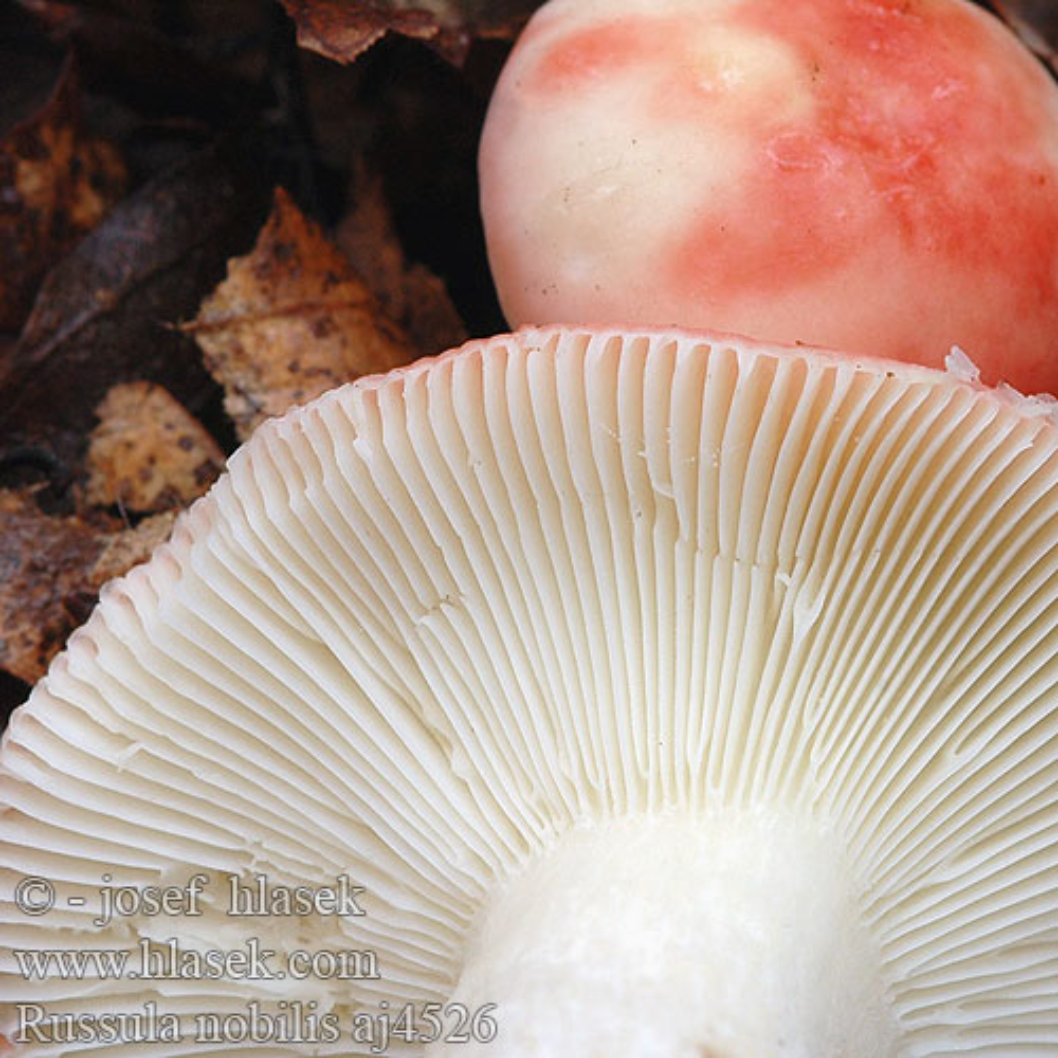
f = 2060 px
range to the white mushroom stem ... 8.0 centimetres
